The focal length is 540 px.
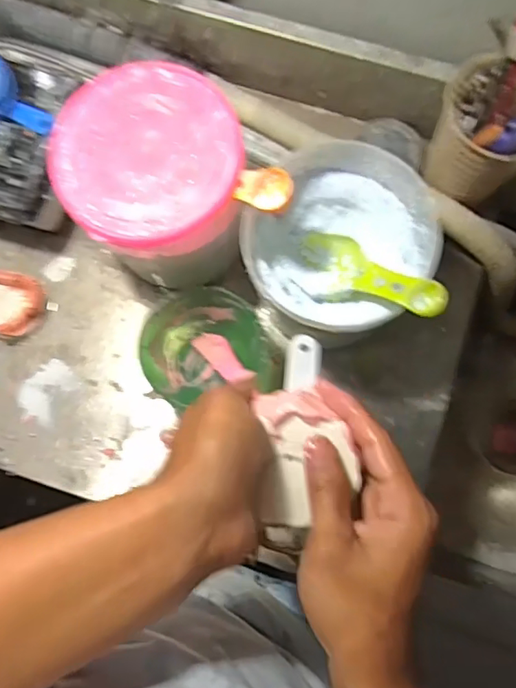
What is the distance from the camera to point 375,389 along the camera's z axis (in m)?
0.575

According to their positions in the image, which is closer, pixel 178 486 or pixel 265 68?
pixel 178 486

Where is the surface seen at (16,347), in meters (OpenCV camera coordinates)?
(-0.261, 0.004, 0.587)

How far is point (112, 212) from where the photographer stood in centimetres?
44.0

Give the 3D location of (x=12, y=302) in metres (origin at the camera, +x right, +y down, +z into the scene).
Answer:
(-0.263, -0.045, 0.580)

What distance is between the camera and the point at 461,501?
82.4 cm

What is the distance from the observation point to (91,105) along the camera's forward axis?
1.481 feet

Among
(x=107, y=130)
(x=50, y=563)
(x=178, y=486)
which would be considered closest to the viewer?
(x=50, y=563)

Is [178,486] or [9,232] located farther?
[9,232]

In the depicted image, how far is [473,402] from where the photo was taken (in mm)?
841

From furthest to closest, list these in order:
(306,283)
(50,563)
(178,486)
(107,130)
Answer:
1. (306,283)
2. (107,130)
3. (178,486)
4. (50,563)

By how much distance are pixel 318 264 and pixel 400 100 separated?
19.9cm

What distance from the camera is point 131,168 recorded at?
448mm

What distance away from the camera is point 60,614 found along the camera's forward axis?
0.249 metres

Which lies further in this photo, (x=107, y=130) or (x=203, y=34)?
(x=203, y=34)

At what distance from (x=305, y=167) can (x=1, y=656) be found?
1.352ft

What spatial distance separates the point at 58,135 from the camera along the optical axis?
0.450 m

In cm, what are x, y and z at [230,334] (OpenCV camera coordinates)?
(-2.9, -1.0, 56.1)

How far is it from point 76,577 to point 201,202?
292mm

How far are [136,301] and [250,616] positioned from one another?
353mm

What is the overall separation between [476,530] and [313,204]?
0.583 m

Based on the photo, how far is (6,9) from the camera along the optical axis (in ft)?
1.912

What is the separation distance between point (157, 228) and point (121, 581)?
0.897 ft
